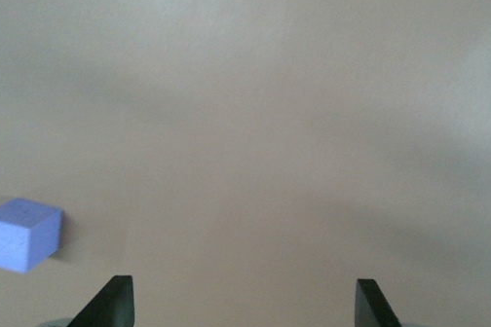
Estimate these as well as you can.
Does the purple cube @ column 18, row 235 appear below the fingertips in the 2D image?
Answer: no
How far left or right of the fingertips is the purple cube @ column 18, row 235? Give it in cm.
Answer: left by 27 cm
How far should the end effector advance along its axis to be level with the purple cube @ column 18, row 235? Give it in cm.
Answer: ~26 cm
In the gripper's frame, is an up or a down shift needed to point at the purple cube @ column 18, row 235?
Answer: down
